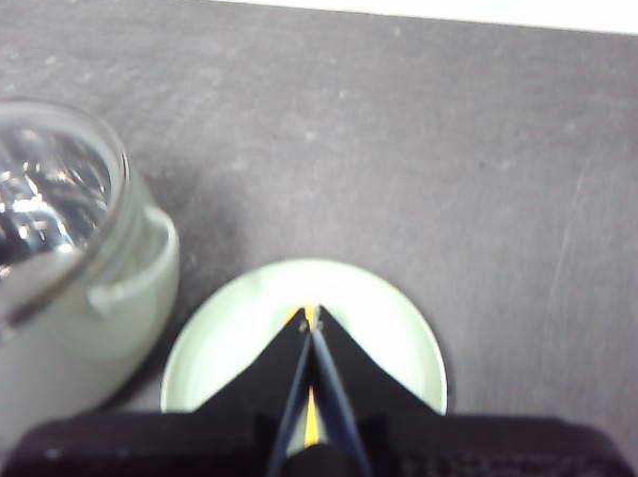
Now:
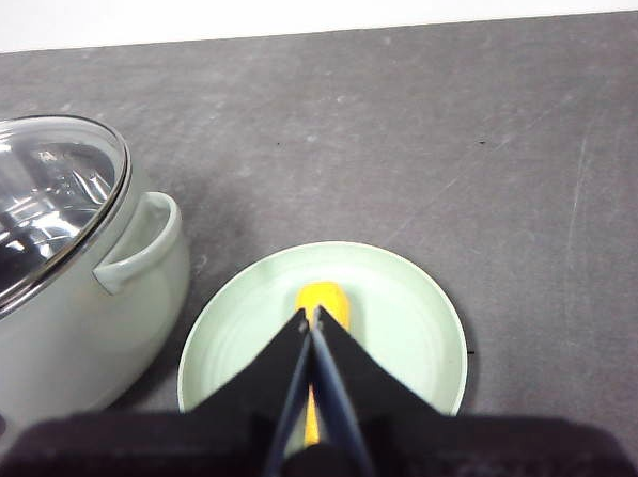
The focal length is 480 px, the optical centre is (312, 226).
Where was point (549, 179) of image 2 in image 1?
[543, 215]
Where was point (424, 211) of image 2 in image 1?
[418, 234]
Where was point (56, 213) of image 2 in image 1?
[39, 197]
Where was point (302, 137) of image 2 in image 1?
[301, 133]
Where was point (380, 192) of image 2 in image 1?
[376, 207]
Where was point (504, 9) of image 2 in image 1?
[519, 14]
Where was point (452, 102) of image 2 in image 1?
[456, 115]
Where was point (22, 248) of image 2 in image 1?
[4, 231]
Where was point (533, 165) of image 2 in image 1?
[529, 198]
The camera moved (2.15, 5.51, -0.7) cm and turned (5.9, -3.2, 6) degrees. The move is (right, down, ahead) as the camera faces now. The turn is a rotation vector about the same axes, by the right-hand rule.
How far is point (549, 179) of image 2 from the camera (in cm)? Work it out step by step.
Match in image 1: (543, 215)
Lens distortion: small
With the camera's turn undone = (543, 215) rotated by (-5.9, 3.2, -6) degrees = (577, 239)
Disparity in y = 239 − 179 = 60 px
Pixels from centre = 239 − 226 = 13 px
Depth = (focal length × move down − pixels from centre × move ahead) / disparity = (480 × 5.51 − 13 × (-0.7)) / 60 = (2644.8 − (-9.1)) / 60 = 2653.9 / 60 = 44.2 cm
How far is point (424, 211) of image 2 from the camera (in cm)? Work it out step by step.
Match in image 1: (418, 234)
Lens distortion: small
With the camera's turn undone = (418, 234) rotated by (-5.9, 3.2, -6) degrees = (450, 271)
Disparity in y = 271 − 211 = 60 px
Pixels from centre = 271 − 226 = 45 px
Depth = (focal length × move down − pixels from centre × move ahead) / disparity = (480 × 5.51 − 45 × (-0.7)) / 60 = (2644.8 − (-31.5)) / 60 = 2676.3 / 60 = 44.6 cm
